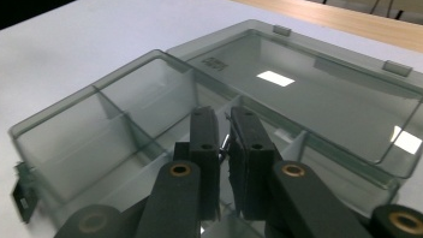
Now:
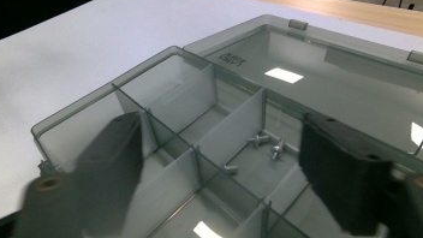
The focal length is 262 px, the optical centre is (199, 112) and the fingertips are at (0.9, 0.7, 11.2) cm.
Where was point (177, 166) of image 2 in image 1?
[151, 169]
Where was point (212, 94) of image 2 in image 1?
[192, 98]
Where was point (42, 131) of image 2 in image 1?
[21, 132]
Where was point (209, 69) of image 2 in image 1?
[190, 73]
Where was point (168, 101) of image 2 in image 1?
[148, 105]
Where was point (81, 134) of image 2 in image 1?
[61, 134]
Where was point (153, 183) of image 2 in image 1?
[128, 184]
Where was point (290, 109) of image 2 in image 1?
[265, 117]
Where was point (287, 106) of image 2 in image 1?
[263, 113]
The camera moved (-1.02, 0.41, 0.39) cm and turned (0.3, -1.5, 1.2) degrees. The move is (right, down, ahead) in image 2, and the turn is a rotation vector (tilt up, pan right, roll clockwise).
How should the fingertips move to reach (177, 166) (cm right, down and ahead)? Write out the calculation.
In image 1: (151, 169)
Lens distortion: small
With the camera's turn undone = (151, 169) rotated by (-0.3, 1.5, -1.2) degrees = (159, 171)
Disparity in x = 159 - 177 = -18 px
Pixels from centre = 159 - 199 = -40 px
Depth = (focal length × move right - pixels from centre × move ahead) / disparity = (262 × (-1.02) - (-40) × 0.39) / (-18) = (-267.24 - (-15.6)) / (-18) = -251.64 / (-18) = 14.0 cm
Right of the camera = (x - centre x) × depth / focal length = (177 - 199) × 14.0 / 262 = -1.2 cm
Down from the camera = (y - centre y) × depth / focal length = (166 - 112) × 14.0 / 262 = 2.9 cm
Offset = (right, down, depth) - fingertips = (-1.2, 2.9, 14.0) - (0.9, 0.7, 11.2) = (-2.1, 2.2, 2.8) cm
Between the fingers? no
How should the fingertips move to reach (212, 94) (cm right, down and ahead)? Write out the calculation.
In image 1: (192, 98)
Lens distortion: small
With the camera's turn undone = (192, 98) rotated by (-0.3, 1.5, -1.2) degrees = (199, 99)
Disparity in x = 199 - 212 = -13 px
Pixels from centre = 199 - 199 = 0 px
Depth = (focal length × move right - pixels from centre × move ahead) / disparity = (262 × (-1.02) - 0 × 0.39) / (-13) = (-267.24 - 0) / (-13) = -267.24 / (-13) = 20.6 cm
Right of the camera = (x - centre x) × depth / focal length = (212 - 199) × 20.6 / 262 = 1.0 cm
Down from the camera = (y - centre y) × depth / focal length = (94 - 112) × 20.6 / 262 = -1.4 cm
Offset = (right, down, depth) - fingertips = (1.0, -1.4, 20.6) - (0.9, 0.7, 11.2) = (0.1, -2.1, 9.4) cm
Between the fingers? no
